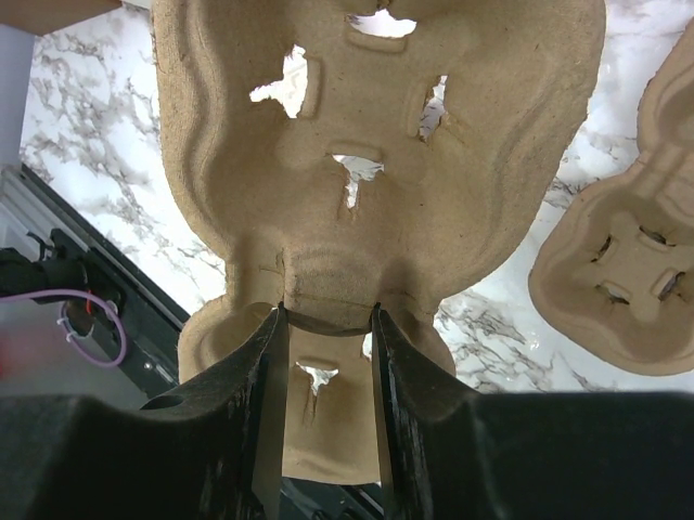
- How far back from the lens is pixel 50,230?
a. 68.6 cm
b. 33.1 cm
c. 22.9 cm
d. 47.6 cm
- a. 68.6 cm
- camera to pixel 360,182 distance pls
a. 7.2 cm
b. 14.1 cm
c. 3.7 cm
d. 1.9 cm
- b. 14.1 cm
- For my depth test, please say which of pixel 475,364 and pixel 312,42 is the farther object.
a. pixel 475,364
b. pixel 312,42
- a. pixel 475,364
